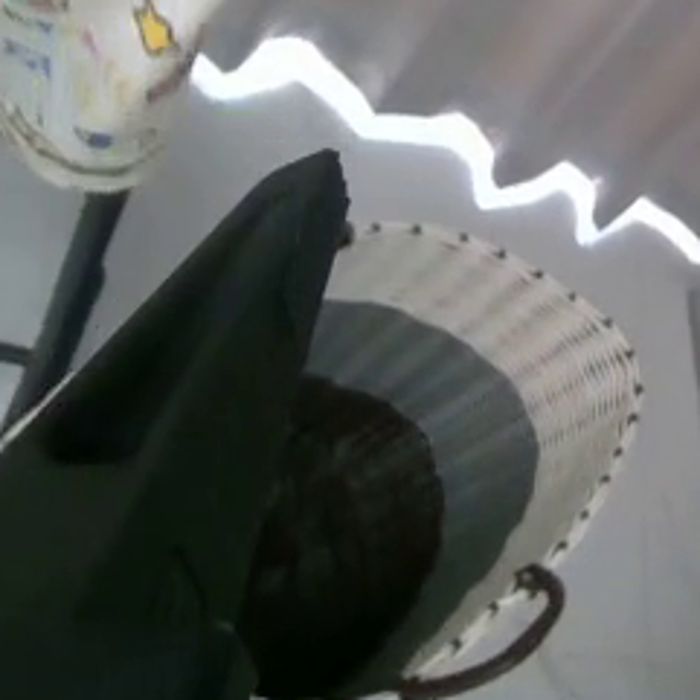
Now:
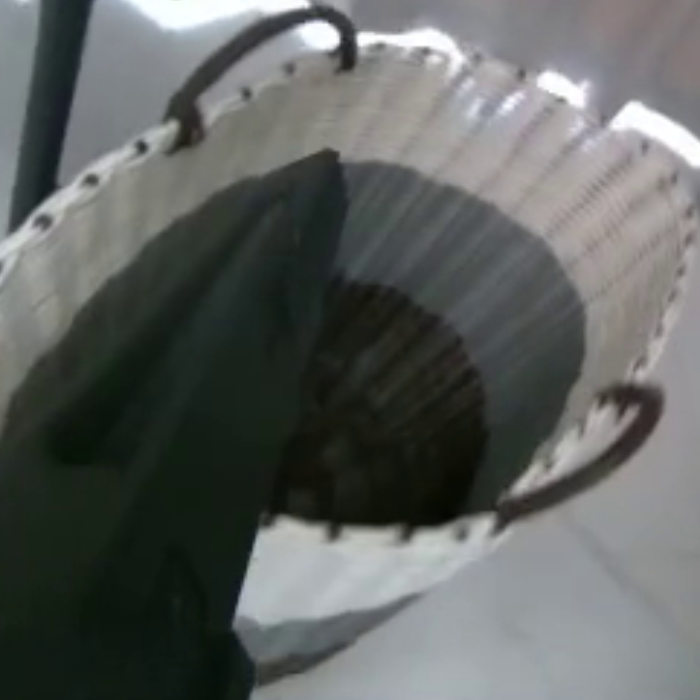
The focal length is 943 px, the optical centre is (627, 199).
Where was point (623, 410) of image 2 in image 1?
[533, 597]
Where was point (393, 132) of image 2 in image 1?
[387, 284]
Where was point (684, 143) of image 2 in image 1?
[684, 240]
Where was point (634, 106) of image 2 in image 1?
[644, 201]
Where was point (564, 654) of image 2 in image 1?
out of view
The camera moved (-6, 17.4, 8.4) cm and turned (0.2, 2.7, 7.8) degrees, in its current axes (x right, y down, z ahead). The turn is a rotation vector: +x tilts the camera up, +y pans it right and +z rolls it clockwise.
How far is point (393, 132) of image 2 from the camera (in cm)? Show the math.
Same point in image 1: (387, 284)
Lens distortion: small
Corrected for the turn = (387, 284) rotated by (-0.2, -2.7, -7.8) degrees = (353, 324)
Parallax in y = 324 - 132 = 192 px
Pixels from centre = 324 - 199 = 125 px
Depth = (focal length · move down - pixels from centre · move ahead) / parallax = (943 · 17.4 - 125 · 8.4) / 192 = (16408.2 - 1050) / 192 = 15358.2 / 192 = 80.0 cm
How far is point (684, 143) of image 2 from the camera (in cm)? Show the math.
Same point in image 1: (684, 240)
Lens distortion: small
Corrected for the turn = (684, 240) rotated by (-0.2, -2.7, -7.8) degrees = (645, 238)
Parallax in y = 238 - 143 = 95 px
Pixels from centre = 238 - 199 = 39 px
Depth = (focal length · move down - pixels from centre · move ahead) / parallax = (943 · 17.4 - 39 · 8.4) / 95 = (16408.2 - 327.6) / 95 = 16080.6 / 95 = 169.3 cm
